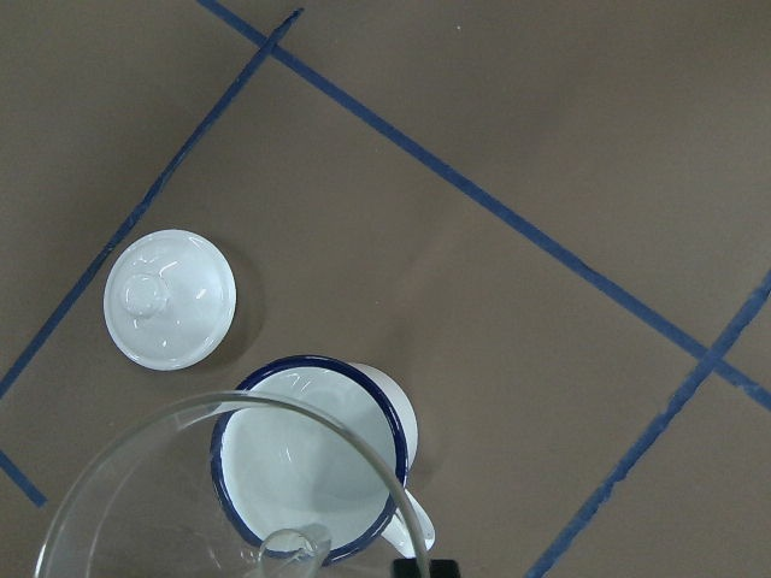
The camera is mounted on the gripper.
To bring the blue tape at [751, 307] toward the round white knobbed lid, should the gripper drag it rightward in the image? no
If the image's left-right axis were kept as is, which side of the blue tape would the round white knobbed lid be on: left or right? left
